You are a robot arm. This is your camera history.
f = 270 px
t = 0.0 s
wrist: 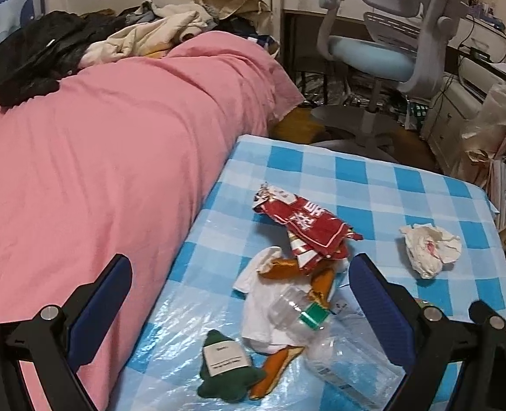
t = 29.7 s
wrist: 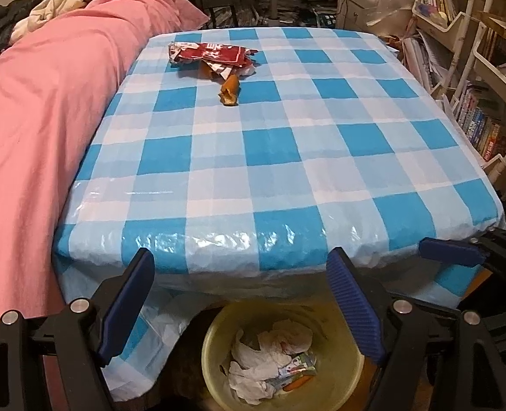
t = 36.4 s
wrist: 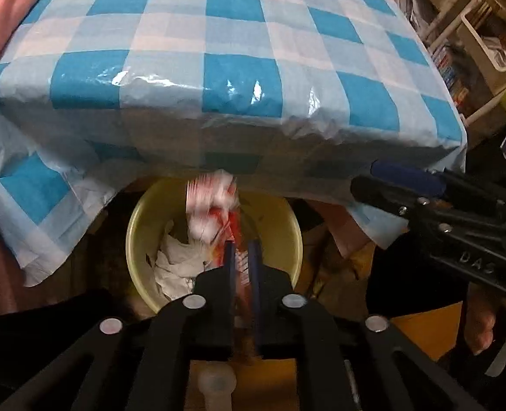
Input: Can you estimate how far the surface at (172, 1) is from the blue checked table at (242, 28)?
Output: Approx. 7.7 centimetres.
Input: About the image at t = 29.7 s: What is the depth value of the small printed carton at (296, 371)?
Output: Approx. 43.1 centimetres.
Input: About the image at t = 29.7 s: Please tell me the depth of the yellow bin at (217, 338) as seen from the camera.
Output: Approx. 35.3 centimetres.
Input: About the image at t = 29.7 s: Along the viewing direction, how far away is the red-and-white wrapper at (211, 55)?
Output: Approx. 36.4 centimetres.
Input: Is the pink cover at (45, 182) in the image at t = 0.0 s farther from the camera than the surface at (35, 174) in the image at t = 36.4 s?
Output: Yes.
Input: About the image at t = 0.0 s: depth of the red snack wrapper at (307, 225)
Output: Approx. 30.2 centimetres.
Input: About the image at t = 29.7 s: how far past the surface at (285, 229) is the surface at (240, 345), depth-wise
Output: Approx. 24.9 centimetres.
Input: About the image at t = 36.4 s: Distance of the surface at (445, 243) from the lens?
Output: Approx. 10.0 centimetres.
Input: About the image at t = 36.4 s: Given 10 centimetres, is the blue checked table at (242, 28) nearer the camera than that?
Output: No.
